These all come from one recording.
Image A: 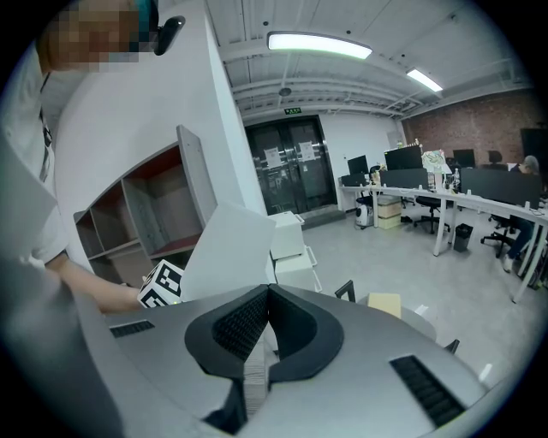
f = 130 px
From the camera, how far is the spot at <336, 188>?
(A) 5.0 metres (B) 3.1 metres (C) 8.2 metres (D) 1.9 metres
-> (B)
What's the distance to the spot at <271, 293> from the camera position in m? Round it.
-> 0.1 metres
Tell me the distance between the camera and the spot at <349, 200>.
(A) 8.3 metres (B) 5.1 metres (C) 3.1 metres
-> (C)
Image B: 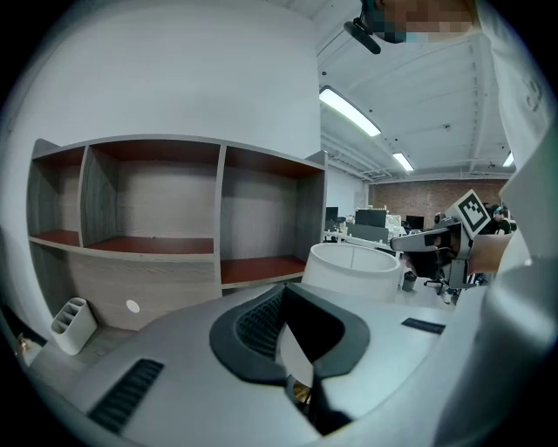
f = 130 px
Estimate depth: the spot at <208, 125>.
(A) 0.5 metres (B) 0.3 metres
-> (B)
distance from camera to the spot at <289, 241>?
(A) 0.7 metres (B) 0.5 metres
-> (B)
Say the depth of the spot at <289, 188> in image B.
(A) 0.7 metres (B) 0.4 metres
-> (B)
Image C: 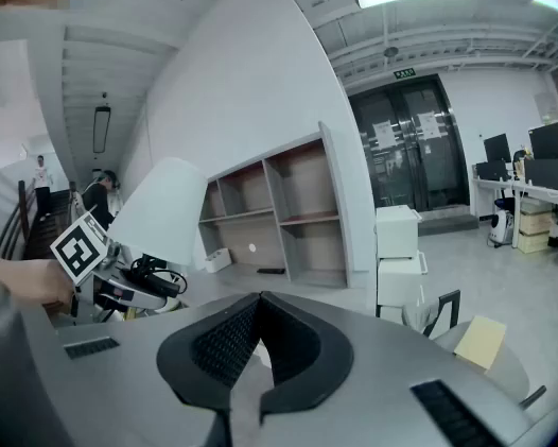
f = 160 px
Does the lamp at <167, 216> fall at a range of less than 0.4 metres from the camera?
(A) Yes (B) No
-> (A)
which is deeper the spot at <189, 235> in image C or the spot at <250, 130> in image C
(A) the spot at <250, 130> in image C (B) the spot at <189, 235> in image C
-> (A)
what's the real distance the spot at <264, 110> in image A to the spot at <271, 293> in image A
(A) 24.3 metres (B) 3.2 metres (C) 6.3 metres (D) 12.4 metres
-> (B)
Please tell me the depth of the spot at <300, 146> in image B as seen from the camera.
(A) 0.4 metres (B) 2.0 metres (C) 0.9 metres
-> (A)
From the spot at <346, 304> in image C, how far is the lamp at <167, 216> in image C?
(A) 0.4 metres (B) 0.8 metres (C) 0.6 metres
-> (C)
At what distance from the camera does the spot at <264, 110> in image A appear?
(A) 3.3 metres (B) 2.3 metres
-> (B)
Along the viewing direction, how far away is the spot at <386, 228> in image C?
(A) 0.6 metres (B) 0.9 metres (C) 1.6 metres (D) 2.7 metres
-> (B)
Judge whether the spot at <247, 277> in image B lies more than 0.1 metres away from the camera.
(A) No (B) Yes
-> (B)
